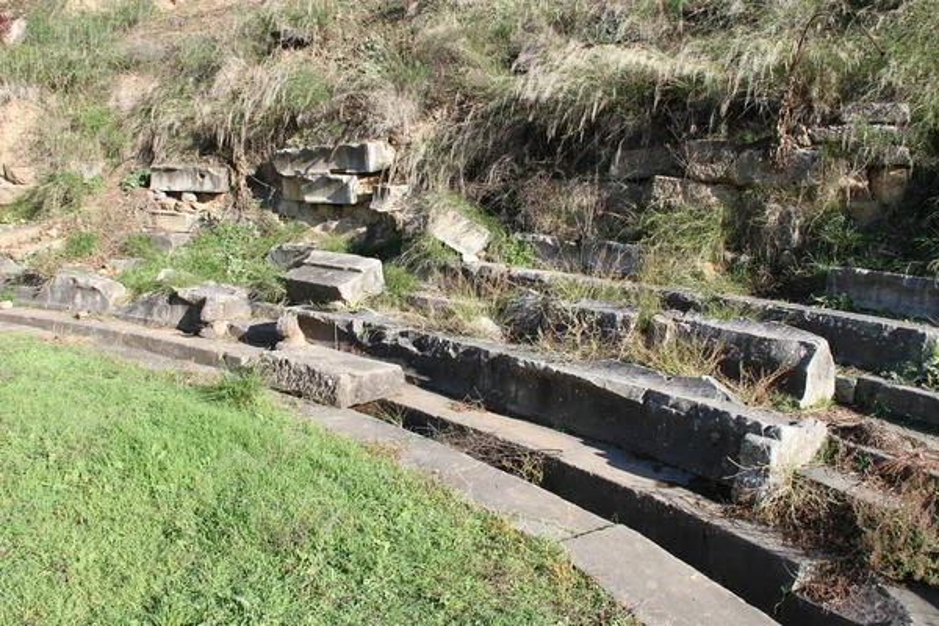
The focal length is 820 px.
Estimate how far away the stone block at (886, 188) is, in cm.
573.8
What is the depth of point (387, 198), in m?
7.953
